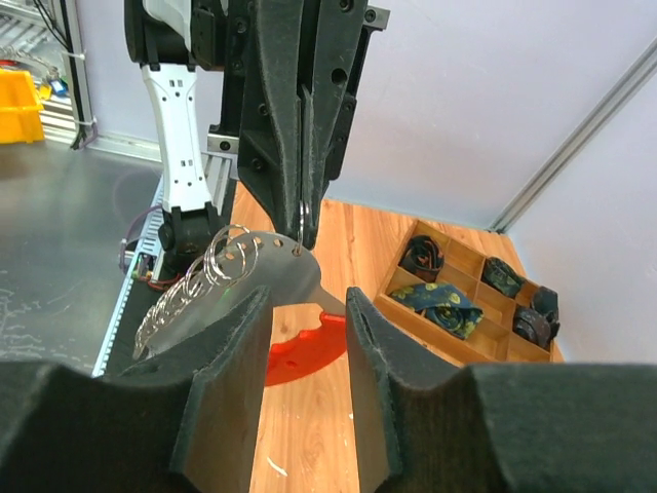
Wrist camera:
farther from lens, pixel 530,263 or pixel 414,39 - Pixel 530,263.
depth of pixel 114,227 - 0.700 m.
pixel 318,186 to pixel 114,227 straight line - 0.643 m.
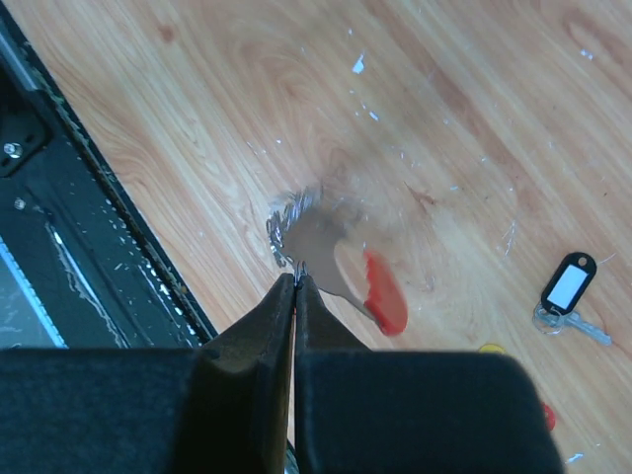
farther from lens, pixel 274,447 or pixel 120,84 - Pixel 120,84.
depth of pixel 590,288 - 0.269 m.
pixel 590,288 to pixel 28,52 straight line - 0.529 m.
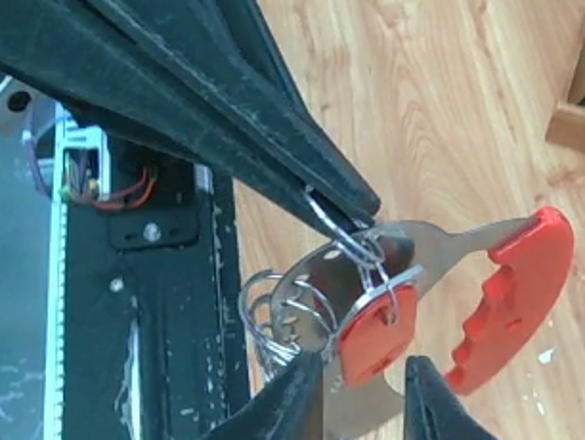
farther from lens, pixel 12,211 or pixel 75,71 - Pixel 12,211.
depth of pixel 255,412 - 0.111 m.
pixel 389,27 to pixel 228,6 straight line - 0.580 m.
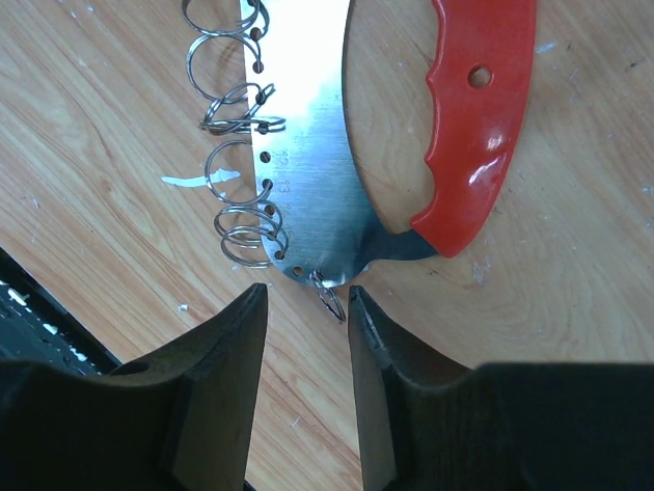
farther from lens, pixel 306,452 or pixel 261,184 - Pixel 306,452.
depth of pixel 260,301 - 0.130 m.
pixel 335,357 to pixel 601,336 straight line - 0.101 m.
